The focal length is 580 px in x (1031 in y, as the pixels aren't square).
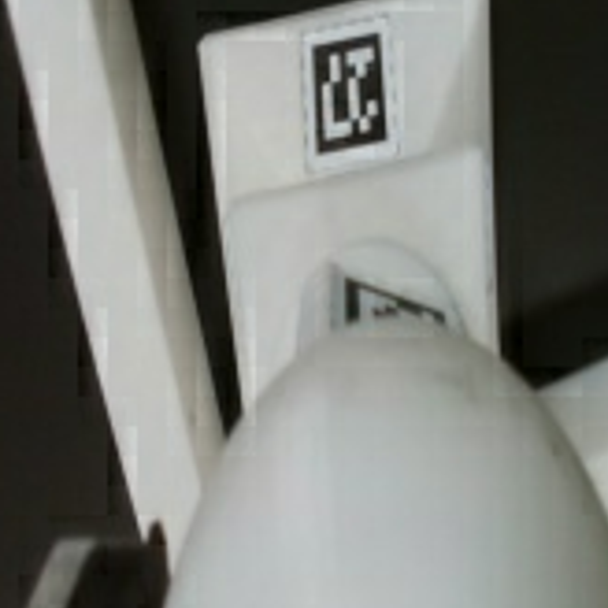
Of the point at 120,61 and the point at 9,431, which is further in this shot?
the point at 9,431

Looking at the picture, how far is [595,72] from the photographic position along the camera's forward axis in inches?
7.09

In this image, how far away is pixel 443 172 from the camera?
0.125 meters

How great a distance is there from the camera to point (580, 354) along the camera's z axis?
0.200 m

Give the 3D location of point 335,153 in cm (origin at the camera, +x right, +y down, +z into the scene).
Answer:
(0.9, -2.5, 16.9)

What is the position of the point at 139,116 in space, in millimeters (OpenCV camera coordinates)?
(-46, -30, 168)

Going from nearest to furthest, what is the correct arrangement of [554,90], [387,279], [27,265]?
[387,279], [554,90], [27,265]

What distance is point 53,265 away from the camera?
20.2 centimetres

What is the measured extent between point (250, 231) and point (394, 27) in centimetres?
6.5

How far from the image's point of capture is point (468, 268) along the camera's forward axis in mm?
129

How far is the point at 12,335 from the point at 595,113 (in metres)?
0.198

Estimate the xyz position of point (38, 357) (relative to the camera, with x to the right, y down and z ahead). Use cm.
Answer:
(-9.0, 1.0, 20.9)

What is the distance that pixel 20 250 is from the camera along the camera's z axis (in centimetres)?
20.1

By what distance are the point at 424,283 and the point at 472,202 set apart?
1.5 centimetres

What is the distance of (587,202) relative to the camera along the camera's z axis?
189mm

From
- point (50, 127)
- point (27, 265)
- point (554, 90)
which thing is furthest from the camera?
point (27, 265)

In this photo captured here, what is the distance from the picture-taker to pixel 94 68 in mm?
157

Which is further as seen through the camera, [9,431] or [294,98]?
[9,431]

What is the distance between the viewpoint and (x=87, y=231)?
0.548 ft

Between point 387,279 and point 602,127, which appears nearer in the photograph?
point 387,279

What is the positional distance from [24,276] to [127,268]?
5.5 centimetres

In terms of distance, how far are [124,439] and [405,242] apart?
97mm

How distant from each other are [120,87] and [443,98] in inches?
3.55
